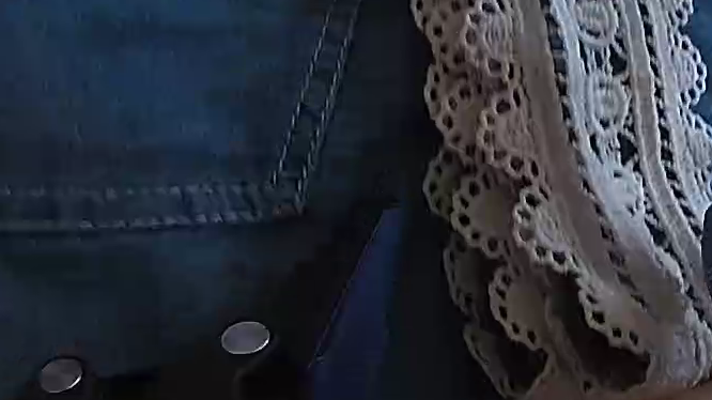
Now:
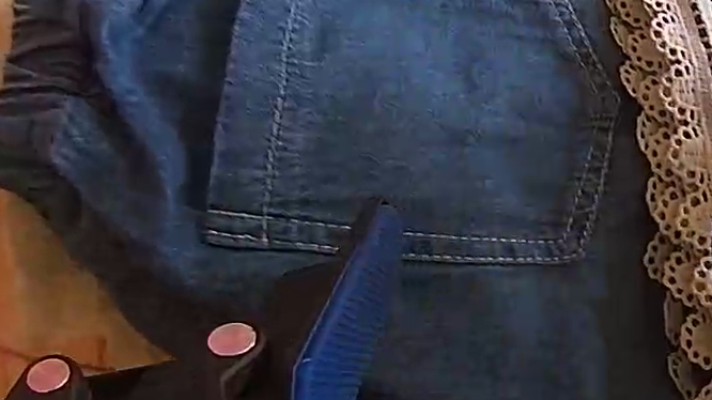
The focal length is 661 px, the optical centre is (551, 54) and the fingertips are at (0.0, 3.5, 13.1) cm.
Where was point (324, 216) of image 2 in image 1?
out of view
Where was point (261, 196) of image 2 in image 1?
out of view
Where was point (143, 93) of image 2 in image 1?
out of view
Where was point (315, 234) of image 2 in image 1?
out of view
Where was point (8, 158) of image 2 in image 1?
out of view
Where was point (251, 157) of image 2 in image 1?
out of view
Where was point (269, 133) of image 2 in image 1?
out of view
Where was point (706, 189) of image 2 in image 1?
[517, 88]
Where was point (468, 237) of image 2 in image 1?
[119, 191]
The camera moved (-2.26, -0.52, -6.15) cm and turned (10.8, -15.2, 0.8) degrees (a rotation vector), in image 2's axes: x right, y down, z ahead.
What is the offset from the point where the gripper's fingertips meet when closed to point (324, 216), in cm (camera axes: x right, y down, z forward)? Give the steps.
Same point in image 1: out of view, so can't triangulate
Estimated depth ≈ 13.7 cm
Right of the camera ≈ -5.0 cm
Down from the camera ≈ 3.6 cm
Offset = (right, down, depth) - fingertips = (-5.0, 3.6, 13.7) - (0.0, 3.5, 13.1) = (-5.0, 0.1, 0.6) cm
Between the fingers? maybe
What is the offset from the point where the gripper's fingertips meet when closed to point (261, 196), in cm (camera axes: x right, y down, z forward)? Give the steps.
Same point in image 1: out of view, so can't triangulate
Estimated depth ≈ 13.1 cm
Right of the camera ≈ -6.3 cm
Down from the camera ≈ 3.1 cm
Offset = (right, down, depth) - fingertips = (-6.3, 3.1, 13.1) - (0.0, 3.5, 13.1) = (-6.3, -0.4, 0.0) cm
Between the fingers? no
